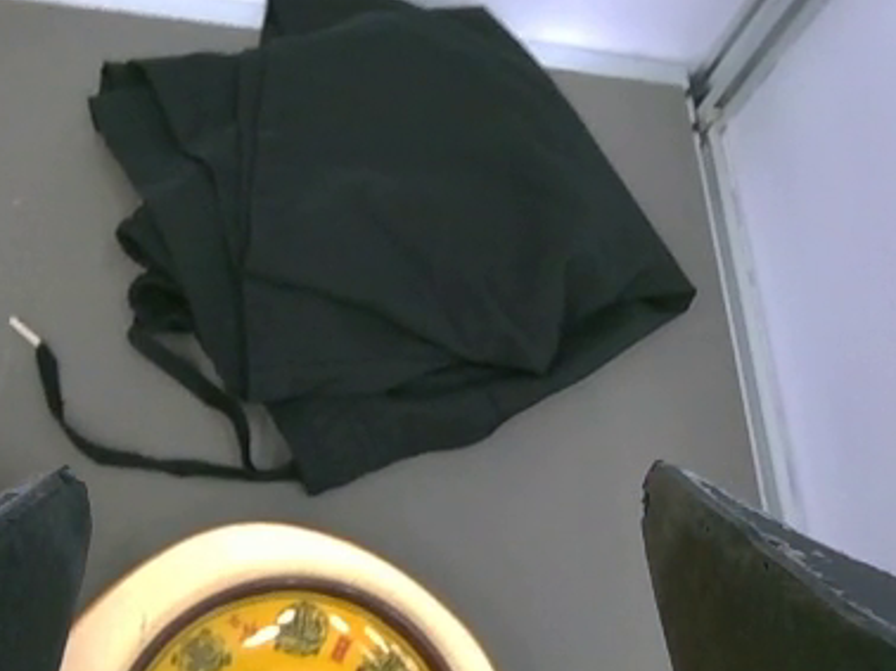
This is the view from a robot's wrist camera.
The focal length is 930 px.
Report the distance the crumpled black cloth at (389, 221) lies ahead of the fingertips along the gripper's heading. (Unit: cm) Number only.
26.6

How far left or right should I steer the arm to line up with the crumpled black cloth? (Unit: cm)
right by 0.5

